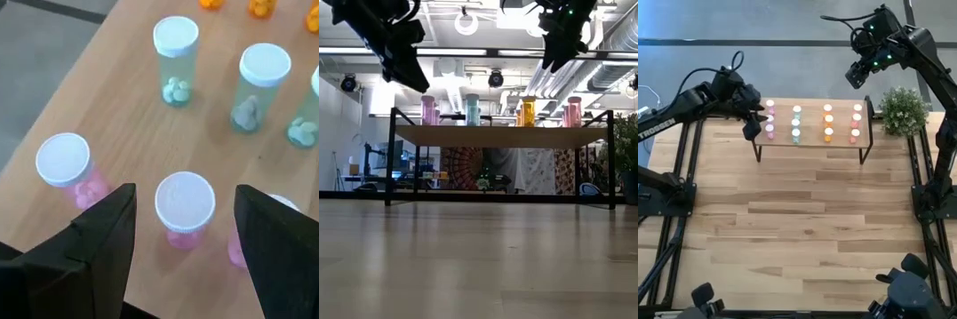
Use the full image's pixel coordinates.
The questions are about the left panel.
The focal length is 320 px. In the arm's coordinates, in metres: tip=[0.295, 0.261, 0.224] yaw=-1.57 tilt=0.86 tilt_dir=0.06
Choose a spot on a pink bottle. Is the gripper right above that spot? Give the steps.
Pink bottle: at (184, 206)
Going straight down, the gripper lands at: (191, 222)
Error right in the image: about -0.003 m
Error up in the image: about 0.007 m
Image right, in the arm's axes = (cos(yaw), sin(yaw)) = (cos(-1.57), sin(-1.57)) = (0.001, -1.000)
Image up, in the arm's axes = (-sin(yaw), cos(yaw)) = (1.000, 0.001)
Move = error right * image right + error up * image up = -0.003 * (0.001, -1.000) + 0.007 * (1.000, 0.001) = (0.007, 0.003) m
New position = tip + move = (0.295, 0.261) + (0.007, 0.003) = (0.302, 0.264) m
Length of the move = sqrt(0.007^2 + 0.003^2) = 0.008 m
Lined up (within 0.02 m)? 0.008 < 0.02, so yes
